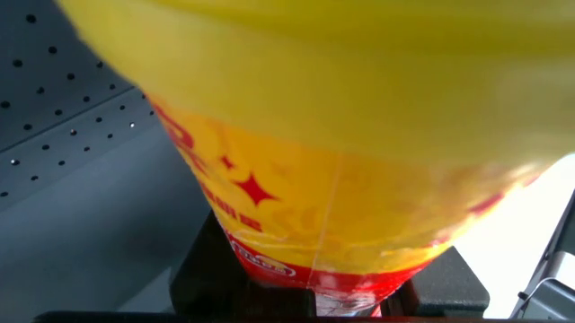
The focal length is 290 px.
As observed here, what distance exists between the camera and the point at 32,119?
0.792 feet

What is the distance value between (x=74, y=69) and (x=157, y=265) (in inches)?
7.01

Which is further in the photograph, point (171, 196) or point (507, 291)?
point (507, 291)

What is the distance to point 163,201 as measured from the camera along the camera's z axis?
281mm

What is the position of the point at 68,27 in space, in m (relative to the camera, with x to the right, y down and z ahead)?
(-0.169, -0.106, 0.223)

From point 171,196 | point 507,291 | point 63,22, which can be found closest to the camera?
point 63,22

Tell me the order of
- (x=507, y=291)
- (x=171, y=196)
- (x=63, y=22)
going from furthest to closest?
(x=507, y=291) > (x=171, y=196) > (x=63, y=22)

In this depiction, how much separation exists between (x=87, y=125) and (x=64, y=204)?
0.251ft

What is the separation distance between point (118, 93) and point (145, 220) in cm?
12.6

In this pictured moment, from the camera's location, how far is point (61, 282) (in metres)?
0.232

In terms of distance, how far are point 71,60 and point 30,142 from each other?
80mm

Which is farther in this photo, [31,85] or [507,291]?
[507,291]

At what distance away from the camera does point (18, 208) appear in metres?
0.261

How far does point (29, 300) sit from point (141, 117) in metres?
0.186

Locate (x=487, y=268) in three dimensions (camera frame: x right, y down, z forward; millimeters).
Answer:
(279, 145, 408)

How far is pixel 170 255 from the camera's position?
0.250 meters

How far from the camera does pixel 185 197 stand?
0.934 feet

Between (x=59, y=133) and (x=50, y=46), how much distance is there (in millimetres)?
78

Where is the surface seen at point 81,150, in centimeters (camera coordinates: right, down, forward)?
(-20.2, -1.5, 28.4)

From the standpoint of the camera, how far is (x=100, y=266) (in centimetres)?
24.1

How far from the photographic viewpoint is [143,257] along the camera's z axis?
248mm

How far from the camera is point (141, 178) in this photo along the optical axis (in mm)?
293

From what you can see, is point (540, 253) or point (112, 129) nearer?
point (112, 129)
